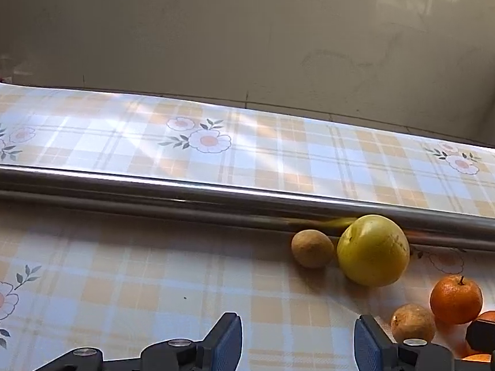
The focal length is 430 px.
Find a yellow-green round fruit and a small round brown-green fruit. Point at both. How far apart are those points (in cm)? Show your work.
Yellow-green round fruit: at (372, 252), depth: about 26.4 cm
Small round brown-green fruit: at (311, 246), depth: about 27.6 cm
Offset across the image: about 3.8 cm
Depth offset = 27.6 - 26.4 = 1.2 cm
Straight-line distance = sqrt(offset across the image^2 + depth offset^2) = sqrt(3.8^2 + 1.2^2) = 4.0 cm
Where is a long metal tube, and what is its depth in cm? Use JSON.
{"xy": [97, 192], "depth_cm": 27.2}
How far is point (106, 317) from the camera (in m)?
0.226
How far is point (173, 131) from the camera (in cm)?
38.2
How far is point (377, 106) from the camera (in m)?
1.480
